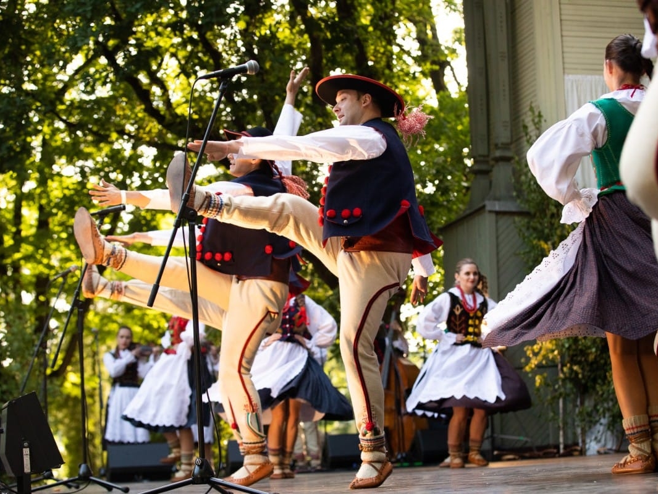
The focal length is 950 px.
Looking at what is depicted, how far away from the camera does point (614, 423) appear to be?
911 cm

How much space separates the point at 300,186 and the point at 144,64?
6.10 m

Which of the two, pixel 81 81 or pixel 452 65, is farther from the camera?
pixel 452 65

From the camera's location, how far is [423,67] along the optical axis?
14.0 m

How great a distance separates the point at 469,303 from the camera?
8.36 m

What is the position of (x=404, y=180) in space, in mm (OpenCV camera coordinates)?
(357, -314, 4472)

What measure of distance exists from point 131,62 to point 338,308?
13.1ft

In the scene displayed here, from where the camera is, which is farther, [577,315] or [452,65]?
[452,65]

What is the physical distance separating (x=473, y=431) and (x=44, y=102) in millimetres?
6938

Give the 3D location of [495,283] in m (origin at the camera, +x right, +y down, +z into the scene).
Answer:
(1.79, 0.39, 10.26)

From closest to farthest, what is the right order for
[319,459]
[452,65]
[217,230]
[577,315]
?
[577,315] → [217,230] → [319,459] → [452,65]

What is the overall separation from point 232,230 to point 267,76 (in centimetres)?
671

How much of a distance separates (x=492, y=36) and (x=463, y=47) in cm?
331

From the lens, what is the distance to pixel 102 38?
1097cm

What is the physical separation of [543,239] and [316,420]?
3.12m

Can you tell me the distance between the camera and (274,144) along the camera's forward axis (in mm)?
4114

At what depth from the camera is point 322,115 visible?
40.0 feet

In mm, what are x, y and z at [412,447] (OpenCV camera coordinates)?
(852, 2046, 9726)

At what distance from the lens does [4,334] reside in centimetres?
1182

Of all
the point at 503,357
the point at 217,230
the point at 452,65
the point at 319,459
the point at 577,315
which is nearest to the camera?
the point at 577,315

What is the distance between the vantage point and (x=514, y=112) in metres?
11.2

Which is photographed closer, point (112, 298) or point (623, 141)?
point (623, 141)

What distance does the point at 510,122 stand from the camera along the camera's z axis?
36.1 ft
